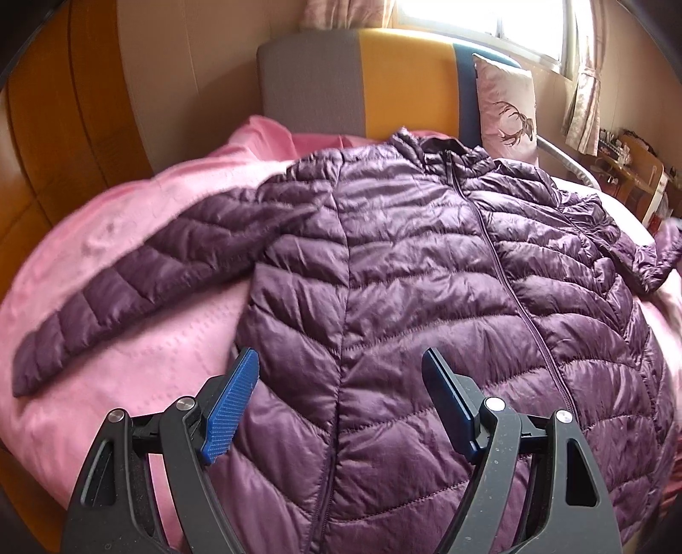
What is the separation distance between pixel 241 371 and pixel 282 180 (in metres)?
0.269

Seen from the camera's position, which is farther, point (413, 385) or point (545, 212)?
point (545, 212)

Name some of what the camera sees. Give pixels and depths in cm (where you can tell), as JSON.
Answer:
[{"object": "pink blanket", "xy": [141, 213], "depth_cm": 34.4}, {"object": "headboard", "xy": [384, 81], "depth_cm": 73.3}, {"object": "purple puffy jacket", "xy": [426, 273], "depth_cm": 19.4}, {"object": "wooden wall", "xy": [51, 141]}]

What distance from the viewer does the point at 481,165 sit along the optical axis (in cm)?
32.8

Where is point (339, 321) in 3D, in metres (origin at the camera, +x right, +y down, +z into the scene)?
(0.000, 0.025, 0.168)

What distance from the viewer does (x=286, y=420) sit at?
124 millimetres

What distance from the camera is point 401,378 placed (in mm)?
138

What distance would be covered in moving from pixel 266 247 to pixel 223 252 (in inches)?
1.53

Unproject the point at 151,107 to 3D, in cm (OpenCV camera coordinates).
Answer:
(-98.9, -92.5, 86.9)

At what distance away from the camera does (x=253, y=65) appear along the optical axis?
83.0 cm

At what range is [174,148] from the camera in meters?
1.075

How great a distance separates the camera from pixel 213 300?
21.2cm

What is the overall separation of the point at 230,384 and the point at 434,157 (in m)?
0.381

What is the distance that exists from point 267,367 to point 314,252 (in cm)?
10.0

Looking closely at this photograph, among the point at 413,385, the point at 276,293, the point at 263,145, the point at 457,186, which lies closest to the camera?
the point at 413,385

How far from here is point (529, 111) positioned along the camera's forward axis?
67.4cm

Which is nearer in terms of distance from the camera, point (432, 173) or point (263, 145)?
point (432, 173)

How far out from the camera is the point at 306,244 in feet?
0.705
